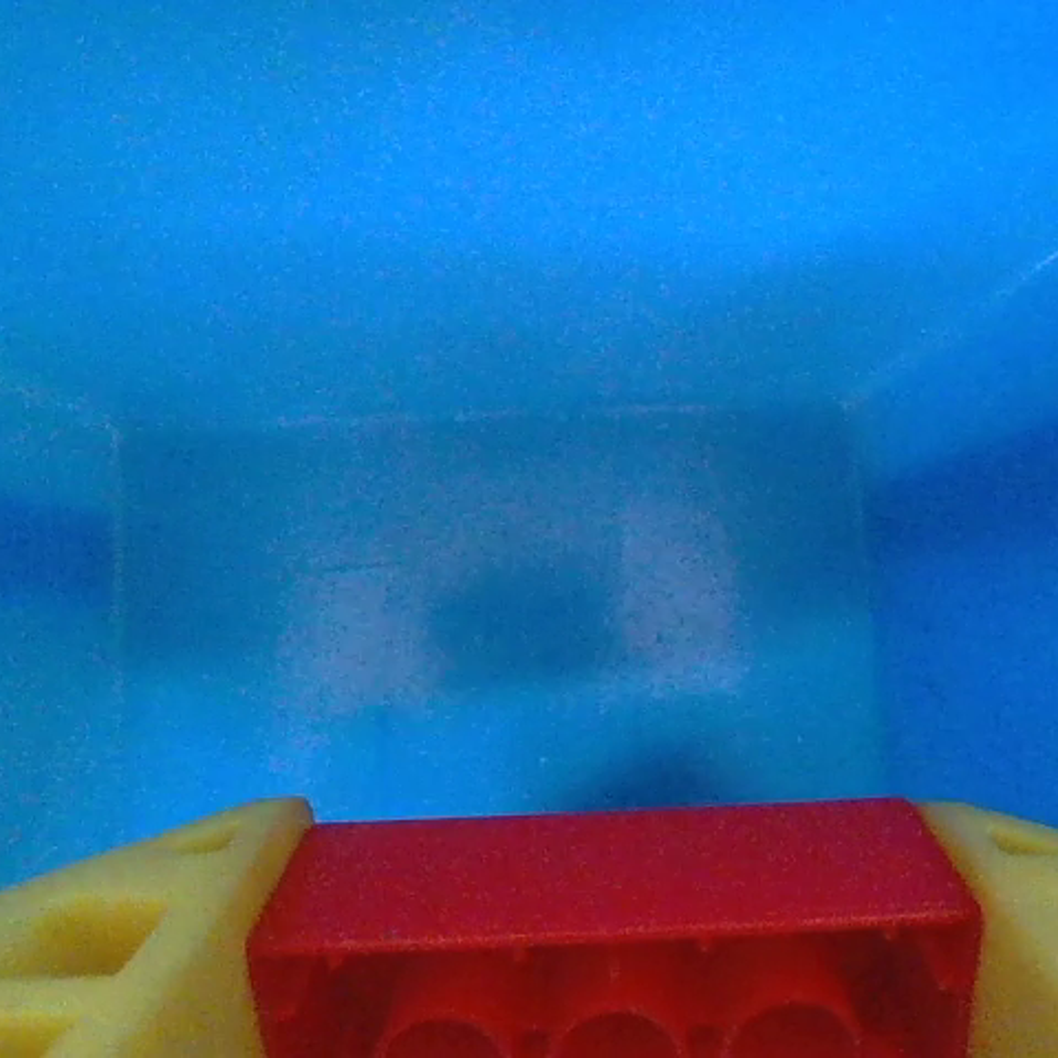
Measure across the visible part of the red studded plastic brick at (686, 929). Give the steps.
Physical size ≈ 6.0 cm
Edges: (254, 929), (981, 929)
Apparent size = 981 − 254 = 727 px
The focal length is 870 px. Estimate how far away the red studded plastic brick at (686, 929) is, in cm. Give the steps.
Distance = focal length × physical size / apparent size = 870 × 6.0 / 727 = 7.2 cm
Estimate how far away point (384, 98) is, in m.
0.065
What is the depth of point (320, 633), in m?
0.140
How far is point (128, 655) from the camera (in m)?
0.137
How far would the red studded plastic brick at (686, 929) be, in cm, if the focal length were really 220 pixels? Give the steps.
Distance = focal length × physical size / apparent size = 220 × 6.0 / 727 = 1.8 cm
